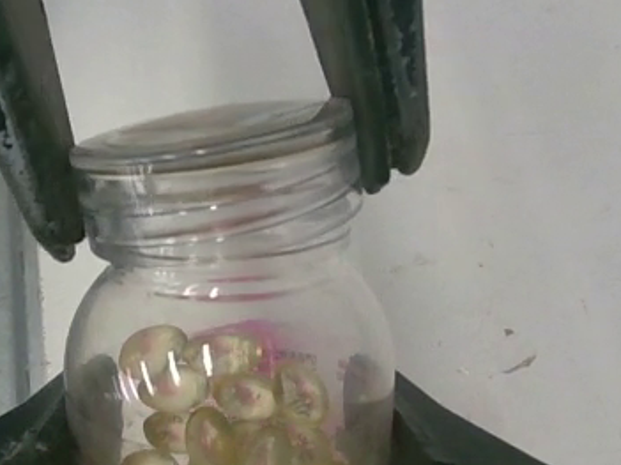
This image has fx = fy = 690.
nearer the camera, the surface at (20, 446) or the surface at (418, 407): The surface at (20, 446)
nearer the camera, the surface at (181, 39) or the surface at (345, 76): The surface at (345, 76)
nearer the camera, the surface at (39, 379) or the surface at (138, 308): The surface at (138, 308)
